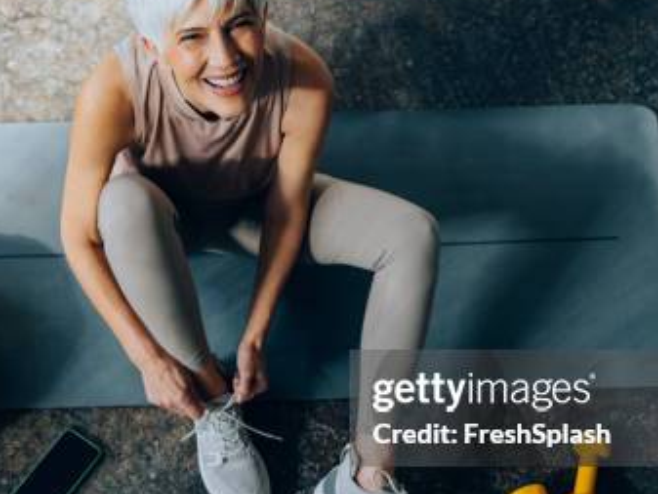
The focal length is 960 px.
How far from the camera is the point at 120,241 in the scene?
1715 mm

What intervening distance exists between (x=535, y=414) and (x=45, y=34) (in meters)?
1.57

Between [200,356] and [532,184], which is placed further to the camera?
[532,184]

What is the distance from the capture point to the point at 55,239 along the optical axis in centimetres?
223

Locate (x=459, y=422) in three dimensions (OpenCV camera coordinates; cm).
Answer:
(29, 39, 216)

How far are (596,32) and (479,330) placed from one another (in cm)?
95

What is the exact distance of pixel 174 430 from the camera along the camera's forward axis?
2.10 meters

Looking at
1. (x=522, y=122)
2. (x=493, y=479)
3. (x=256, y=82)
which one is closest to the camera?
(x=256, y=82)

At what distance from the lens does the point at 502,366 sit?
2206 millimetres

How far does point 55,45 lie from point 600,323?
1.54 m

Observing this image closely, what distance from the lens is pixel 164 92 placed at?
168 cm

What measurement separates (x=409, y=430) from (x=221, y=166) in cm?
74

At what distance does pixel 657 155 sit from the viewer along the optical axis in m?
2.47

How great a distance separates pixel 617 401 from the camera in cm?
221

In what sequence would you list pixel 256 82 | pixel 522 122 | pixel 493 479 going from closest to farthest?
pixel 256 82 < pixel 493 479 < pixel 522 122

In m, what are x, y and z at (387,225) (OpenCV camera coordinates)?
(0.11, -0.04, 1.83)

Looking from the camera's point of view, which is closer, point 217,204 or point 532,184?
point 217,204

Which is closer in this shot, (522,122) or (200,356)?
(200,356)

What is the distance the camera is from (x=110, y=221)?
1714 millimetres

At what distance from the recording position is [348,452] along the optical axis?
1.99 meters

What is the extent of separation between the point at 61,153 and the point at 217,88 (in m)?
0.91

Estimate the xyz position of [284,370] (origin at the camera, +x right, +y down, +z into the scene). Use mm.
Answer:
(-101, 275, 2135)

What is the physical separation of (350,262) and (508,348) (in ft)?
1.64
